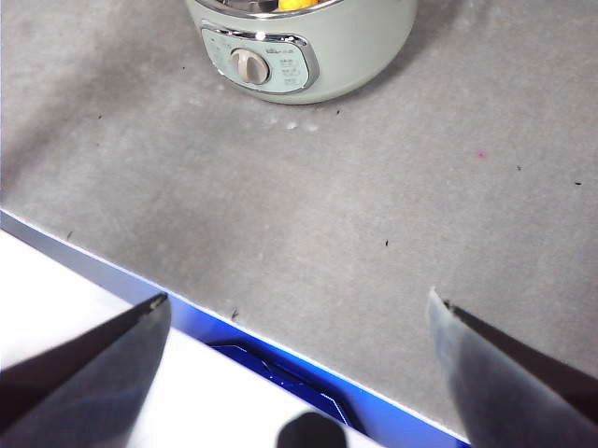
Q: From this vantage point, how far off is the point at [156, 256] in mm? Number only.
A: 441
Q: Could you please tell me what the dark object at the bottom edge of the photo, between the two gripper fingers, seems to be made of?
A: Possibly black plastic or rubber
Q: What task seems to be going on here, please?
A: Possibly handling food at a cooker
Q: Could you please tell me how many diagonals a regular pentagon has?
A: Five
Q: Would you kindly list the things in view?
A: A pale green electric cooker with a knob and something yellow inside, a grey surface with a blue edge, and blurry dark gripper fingers.
